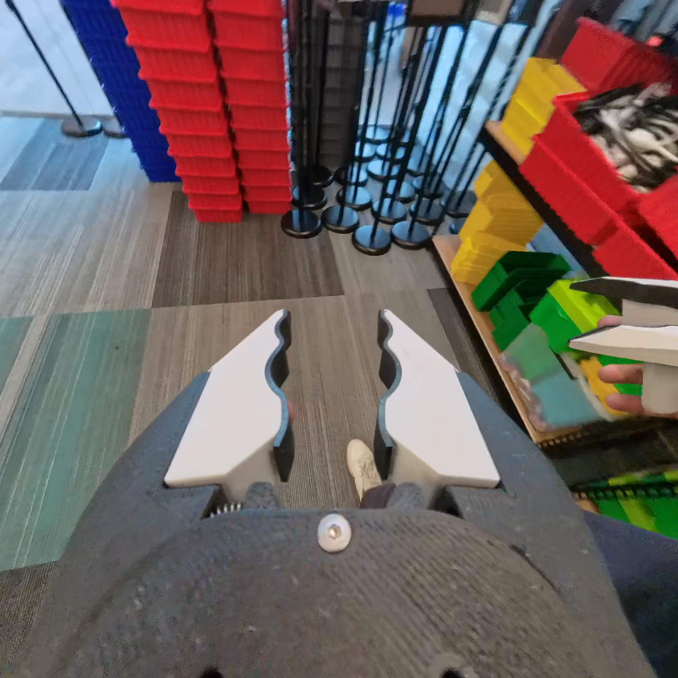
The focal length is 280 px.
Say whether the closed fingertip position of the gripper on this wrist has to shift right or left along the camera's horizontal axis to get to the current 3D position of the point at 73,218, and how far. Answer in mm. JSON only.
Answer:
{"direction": "left", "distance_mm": 1446}

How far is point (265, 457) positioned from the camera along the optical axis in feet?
0.22

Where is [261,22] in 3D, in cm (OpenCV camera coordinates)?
(-28.9, -118.8, 106.6)

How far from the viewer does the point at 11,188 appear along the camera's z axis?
1.62 meters

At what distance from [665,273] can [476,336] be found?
823 mm

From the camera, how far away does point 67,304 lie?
4.194 feet

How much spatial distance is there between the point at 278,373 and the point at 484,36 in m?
2.42

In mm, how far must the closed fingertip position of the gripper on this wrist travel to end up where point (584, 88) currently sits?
1363

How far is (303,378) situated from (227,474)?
1.17 m

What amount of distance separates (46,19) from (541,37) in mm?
3972

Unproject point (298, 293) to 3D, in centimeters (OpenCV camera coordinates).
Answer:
(-20.7, -23.2, 145.7)

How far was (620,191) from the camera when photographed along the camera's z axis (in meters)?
0.70

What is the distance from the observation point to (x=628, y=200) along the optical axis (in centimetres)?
68.6

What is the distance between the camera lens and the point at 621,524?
0.972ft

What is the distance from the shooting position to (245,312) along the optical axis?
1364mm

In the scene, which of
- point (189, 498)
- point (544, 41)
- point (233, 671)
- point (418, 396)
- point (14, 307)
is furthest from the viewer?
point (14, 307)

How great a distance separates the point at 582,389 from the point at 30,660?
1158 millimetres

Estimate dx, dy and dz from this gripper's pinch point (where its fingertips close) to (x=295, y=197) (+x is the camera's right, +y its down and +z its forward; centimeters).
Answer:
(-27.9, -89.2, 166.5)

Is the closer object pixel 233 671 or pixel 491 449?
pixel 233 671

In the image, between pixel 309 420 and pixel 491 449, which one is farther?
pixel 309 420

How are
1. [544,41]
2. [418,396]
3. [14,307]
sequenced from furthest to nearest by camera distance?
1. [14,307]
2. [544,41]
3. [418,396]

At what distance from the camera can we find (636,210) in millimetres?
703

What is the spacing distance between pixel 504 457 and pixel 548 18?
6.098 feet

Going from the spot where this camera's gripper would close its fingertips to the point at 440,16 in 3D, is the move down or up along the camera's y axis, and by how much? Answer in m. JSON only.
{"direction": "up", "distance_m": 1.033}

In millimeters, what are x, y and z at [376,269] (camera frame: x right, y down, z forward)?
(215, -390, 1607)

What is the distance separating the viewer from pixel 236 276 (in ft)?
4.82

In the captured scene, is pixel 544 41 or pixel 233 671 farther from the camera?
pixel 544 41
